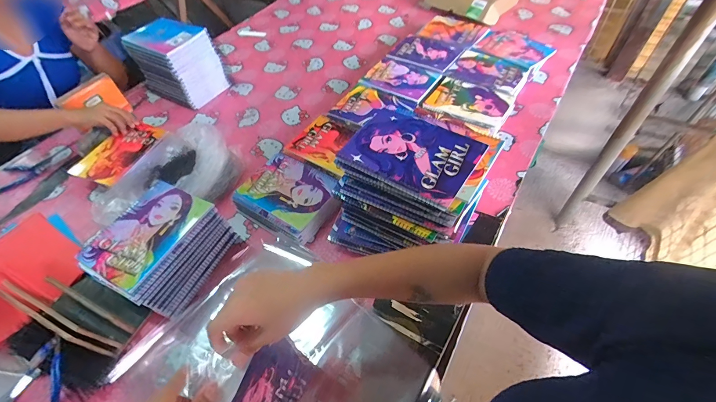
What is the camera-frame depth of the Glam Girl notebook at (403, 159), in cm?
53.2
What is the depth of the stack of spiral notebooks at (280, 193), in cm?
74.5
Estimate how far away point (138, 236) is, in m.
0.606
